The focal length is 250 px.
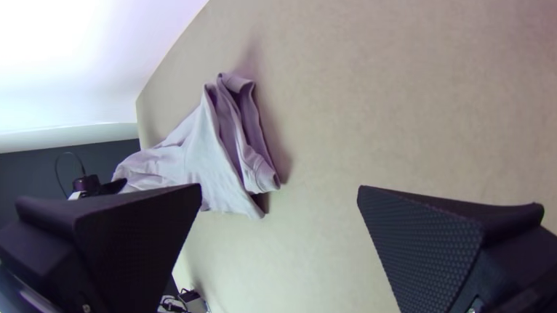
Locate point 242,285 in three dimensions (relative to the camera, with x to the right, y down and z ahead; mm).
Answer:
(-66, 241, 418)

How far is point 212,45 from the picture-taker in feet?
1.192

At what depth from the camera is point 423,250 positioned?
0.200ft

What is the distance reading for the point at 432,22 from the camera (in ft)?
0.470

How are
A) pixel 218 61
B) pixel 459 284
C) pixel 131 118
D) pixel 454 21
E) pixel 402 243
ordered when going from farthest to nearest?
pixel 131 118, pixel 218 61, pixel 454 21, pixel 402 243, pixel 459 284

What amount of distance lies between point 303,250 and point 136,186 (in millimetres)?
581

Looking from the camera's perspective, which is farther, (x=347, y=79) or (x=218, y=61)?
(x=218, y=61)

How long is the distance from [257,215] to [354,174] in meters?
0.155

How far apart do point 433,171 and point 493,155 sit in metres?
0.051

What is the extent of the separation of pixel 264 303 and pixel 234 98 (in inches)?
13.38

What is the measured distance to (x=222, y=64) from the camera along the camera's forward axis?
347 millimetres

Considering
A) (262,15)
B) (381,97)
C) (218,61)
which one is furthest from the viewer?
(218,61)

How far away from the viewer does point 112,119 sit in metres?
0.938

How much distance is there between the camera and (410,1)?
5.91 inches

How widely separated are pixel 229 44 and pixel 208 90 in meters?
0.076

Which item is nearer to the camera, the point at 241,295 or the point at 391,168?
the point at 391,168

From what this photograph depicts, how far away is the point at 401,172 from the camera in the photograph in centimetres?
18.8

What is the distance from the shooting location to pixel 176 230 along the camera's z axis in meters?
0.084

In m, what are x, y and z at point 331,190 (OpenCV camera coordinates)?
(0.053, 0.035, 0.244)

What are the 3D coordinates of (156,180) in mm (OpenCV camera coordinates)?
(-331, 73, 626)

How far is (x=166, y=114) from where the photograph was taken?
557mm

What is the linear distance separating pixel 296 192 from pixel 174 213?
0.206 m
